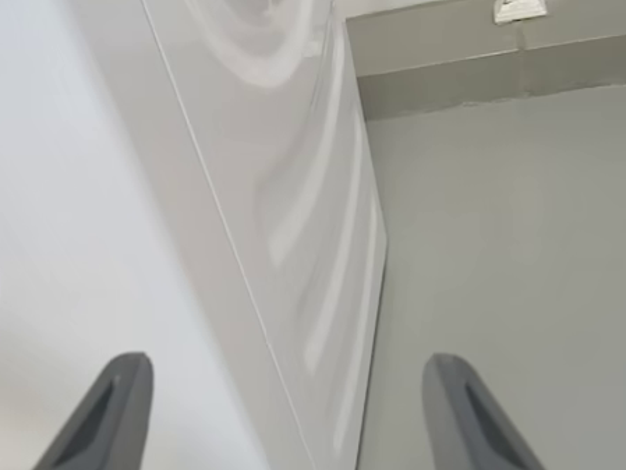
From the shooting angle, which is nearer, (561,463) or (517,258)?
(561,463)

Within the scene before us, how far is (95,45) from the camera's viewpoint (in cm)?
23.4

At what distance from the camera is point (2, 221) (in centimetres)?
28.0

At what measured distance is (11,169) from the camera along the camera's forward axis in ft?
0.859

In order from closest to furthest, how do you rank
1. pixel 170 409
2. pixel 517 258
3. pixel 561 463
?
pixel 170 409 → pixel 561 463 → pixel 517 258

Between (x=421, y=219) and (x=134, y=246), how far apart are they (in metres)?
0.558

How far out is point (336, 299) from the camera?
0.517 m

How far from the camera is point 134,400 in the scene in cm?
9.2

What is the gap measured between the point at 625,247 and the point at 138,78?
0.571 meters

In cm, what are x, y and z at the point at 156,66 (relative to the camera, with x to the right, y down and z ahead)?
(-6.2, -6.7, 27.1)

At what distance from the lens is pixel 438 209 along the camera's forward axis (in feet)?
2.632

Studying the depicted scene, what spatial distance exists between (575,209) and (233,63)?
1.701 feet

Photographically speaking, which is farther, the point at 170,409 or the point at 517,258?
the point at 517,258

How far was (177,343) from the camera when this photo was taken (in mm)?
310

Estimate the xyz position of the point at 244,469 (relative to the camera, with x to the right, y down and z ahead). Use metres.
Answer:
(-0.037, 0.129, 0.367)

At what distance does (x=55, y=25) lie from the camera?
0.222m

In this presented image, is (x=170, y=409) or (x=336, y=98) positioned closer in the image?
(x=170, y=409)

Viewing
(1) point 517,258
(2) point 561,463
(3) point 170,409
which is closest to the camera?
(3) point 170,409

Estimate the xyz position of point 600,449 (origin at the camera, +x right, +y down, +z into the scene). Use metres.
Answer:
(0.216, 0.163, 0.524)

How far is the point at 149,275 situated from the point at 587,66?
30.31 inches

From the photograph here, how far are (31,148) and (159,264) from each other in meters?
0.068

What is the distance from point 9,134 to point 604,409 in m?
0.490

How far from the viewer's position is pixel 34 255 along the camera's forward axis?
289 millimetres
